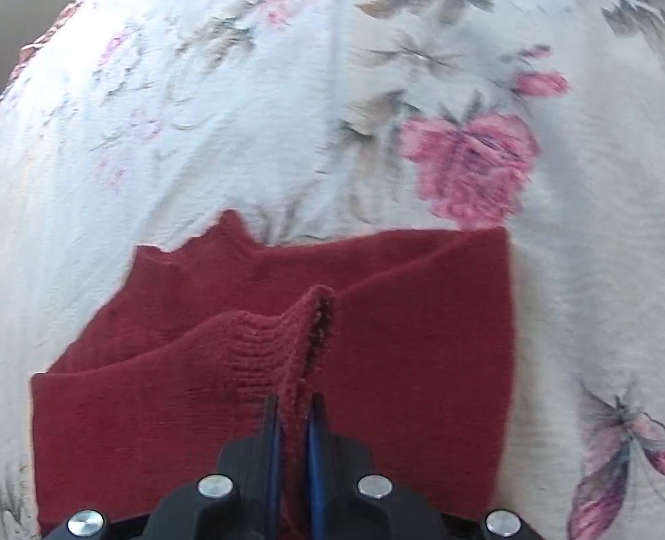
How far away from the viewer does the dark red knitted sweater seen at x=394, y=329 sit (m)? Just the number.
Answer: 0.20
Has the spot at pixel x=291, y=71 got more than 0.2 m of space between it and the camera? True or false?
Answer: true
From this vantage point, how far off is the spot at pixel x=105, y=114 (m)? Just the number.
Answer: 0.52
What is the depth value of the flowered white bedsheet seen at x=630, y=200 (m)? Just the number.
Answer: 0.17
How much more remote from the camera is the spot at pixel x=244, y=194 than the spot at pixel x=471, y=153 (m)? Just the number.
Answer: 0.09
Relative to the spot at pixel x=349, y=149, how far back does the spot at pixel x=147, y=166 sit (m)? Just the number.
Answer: 0.14
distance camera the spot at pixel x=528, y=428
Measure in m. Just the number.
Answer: 0.17
